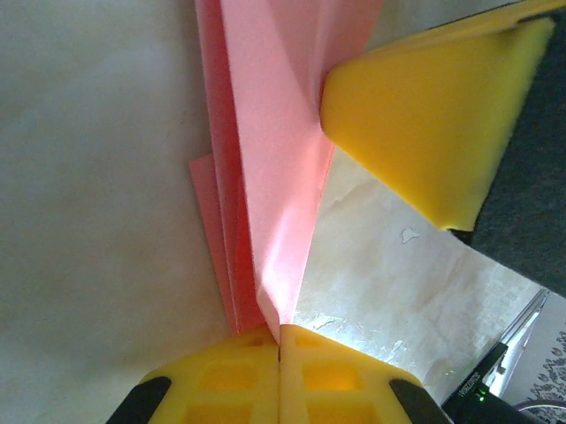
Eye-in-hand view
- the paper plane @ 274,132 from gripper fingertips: 5.5 centimeters.
